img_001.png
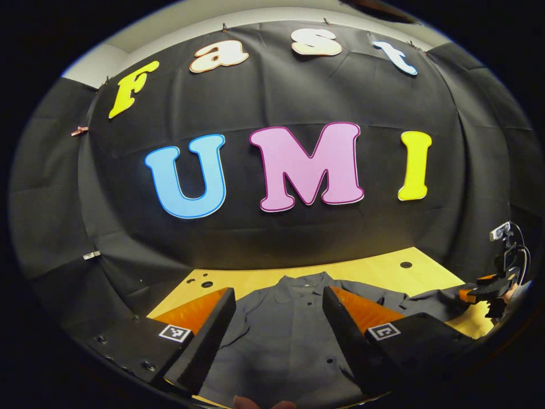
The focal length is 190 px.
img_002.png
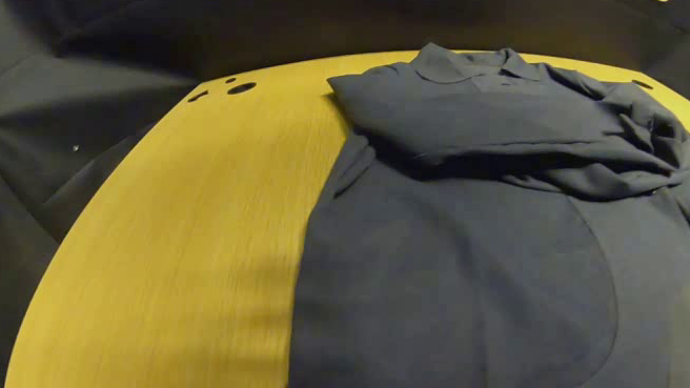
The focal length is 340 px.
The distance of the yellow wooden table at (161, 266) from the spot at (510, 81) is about 52.3 cm.
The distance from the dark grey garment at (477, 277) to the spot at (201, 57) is 68.4 cm.
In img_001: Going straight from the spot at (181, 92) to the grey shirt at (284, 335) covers 96.7 cm.
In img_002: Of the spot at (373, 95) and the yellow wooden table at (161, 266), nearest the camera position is the yellow wooden table at (161, 266).
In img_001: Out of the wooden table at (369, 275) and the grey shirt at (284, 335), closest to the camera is the grey shirt.
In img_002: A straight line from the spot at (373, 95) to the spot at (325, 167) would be 14.6 cm long.
